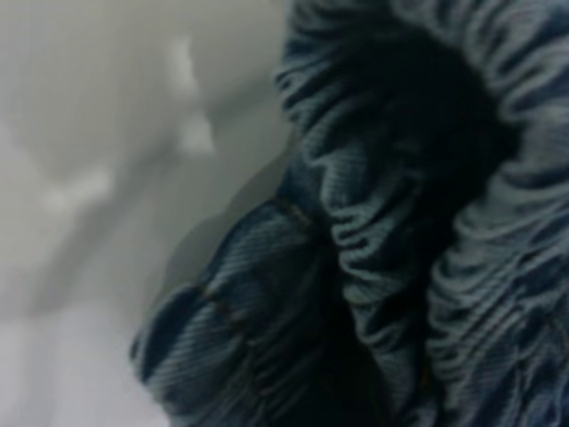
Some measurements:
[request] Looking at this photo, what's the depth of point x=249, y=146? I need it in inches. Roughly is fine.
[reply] Approx. 5 inches
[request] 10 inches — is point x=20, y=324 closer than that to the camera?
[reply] Yep
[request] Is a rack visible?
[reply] Nope
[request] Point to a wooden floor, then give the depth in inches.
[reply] Not in view
